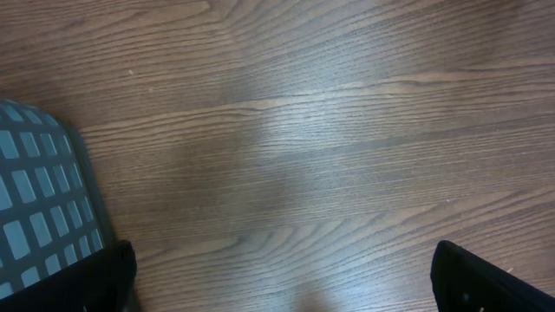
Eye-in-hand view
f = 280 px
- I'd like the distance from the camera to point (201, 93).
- That's 33.5 centimetres.
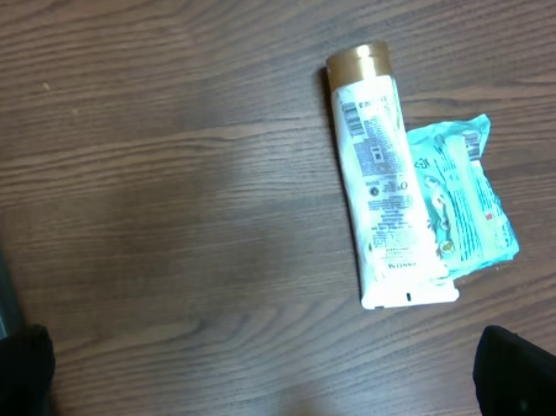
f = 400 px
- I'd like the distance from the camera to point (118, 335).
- That's 34.3 centimetres.
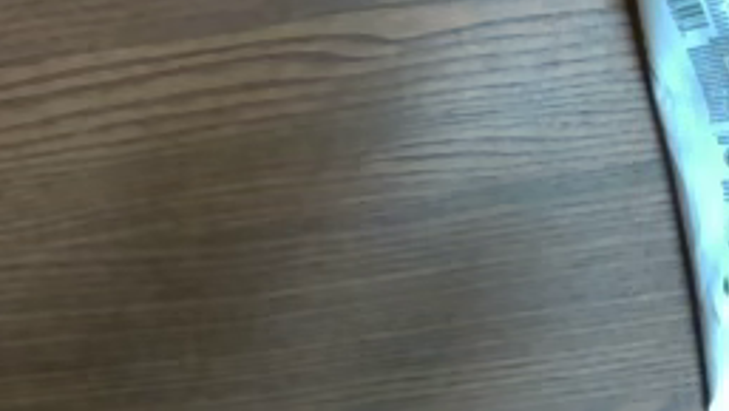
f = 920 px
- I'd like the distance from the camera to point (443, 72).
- That's 33.9 centimetres.
